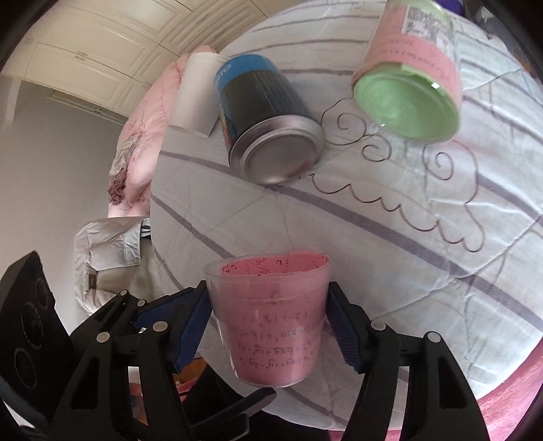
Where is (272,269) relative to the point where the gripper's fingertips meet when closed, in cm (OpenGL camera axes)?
(0.2, 1.3, -0.4)

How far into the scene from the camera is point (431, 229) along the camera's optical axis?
3.71 inches

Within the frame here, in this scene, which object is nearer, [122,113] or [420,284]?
[420,284]

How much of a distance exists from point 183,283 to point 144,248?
576 mm

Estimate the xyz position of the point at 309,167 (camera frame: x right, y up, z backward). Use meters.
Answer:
(0.029, 0.046, -0.140)

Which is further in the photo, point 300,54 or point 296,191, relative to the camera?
point 300,54

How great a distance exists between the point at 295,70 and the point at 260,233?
17.5cm

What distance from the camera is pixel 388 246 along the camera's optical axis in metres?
0.108

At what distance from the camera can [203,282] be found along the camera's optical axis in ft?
0.363

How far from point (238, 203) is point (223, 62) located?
0.530ft

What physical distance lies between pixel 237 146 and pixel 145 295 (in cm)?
68.7

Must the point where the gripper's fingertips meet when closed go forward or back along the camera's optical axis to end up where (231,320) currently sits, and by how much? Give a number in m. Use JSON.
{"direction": "back", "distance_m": 0.038}

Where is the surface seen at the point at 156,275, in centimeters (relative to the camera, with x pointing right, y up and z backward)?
(-40.0, -15.3, -66.7)

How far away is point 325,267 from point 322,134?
8.1 cm

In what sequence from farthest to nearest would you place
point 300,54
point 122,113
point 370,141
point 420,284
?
point 122,113
point 300,54
point 370,141
point 420,284

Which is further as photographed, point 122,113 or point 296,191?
point 122,113

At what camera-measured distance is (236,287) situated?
0.287 ft

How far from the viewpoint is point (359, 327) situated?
74 millimetres

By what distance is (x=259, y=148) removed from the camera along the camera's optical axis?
11.2 cm

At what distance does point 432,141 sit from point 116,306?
0.848ft

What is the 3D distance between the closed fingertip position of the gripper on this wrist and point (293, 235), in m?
0.041

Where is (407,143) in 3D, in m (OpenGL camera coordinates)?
(0.093, 0.059, -0.107)

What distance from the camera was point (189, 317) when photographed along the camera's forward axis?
0.269 ft

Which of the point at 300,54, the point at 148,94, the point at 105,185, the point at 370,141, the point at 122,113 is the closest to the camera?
the point at 370,141

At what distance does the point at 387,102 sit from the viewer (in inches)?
3.35

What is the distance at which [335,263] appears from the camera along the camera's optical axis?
125 mm

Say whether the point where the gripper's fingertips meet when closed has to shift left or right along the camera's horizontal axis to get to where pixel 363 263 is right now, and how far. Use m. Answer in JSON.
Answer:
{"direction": "right", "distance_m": 0.056}
